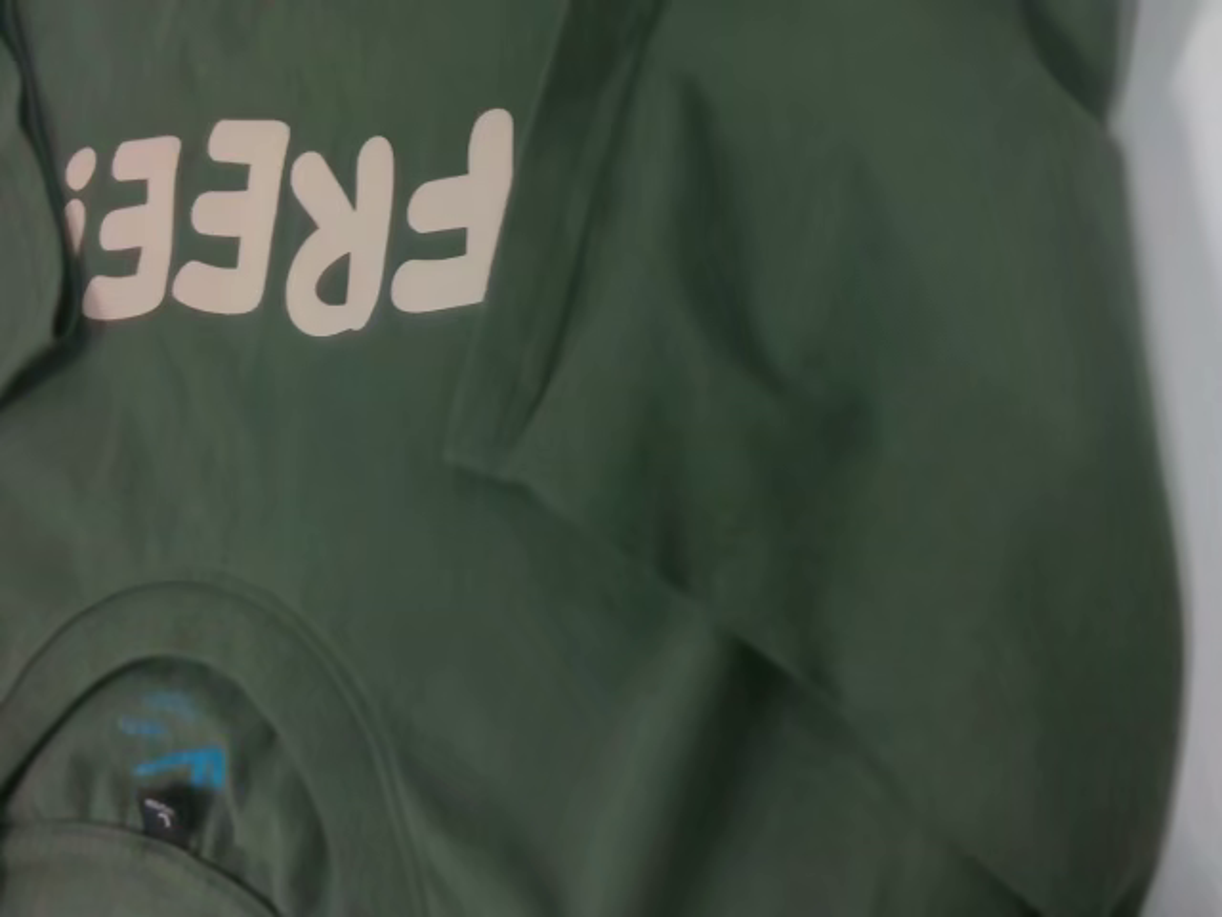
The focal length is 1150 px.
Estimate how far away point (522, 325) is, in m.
0.259
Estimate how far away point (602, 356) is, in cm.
22.2
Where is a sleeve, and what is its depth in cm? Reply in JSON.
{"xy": [808, 348], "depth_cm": 21.1}
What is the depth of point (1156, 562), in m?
0.184
